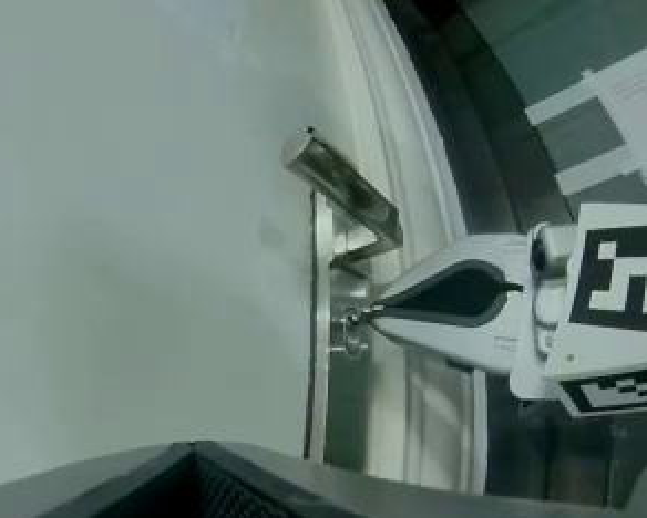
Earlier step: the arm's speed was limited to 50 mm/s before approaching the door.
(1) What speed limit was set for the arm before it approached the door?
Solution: 50 mm/s
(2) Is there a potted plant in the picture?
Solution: No, there isn't.
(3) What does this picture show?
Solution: A white robotic gripper with black-and-white markers reaches to the lock area below a metal lever handle on a pale door.
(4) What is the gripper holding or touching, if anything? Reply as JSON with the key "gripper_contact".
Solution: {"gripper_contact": "small shiny metal piece at the door lock"}
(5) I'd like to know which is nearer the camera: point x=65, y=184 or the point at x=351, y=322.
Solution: point x=65, y=184
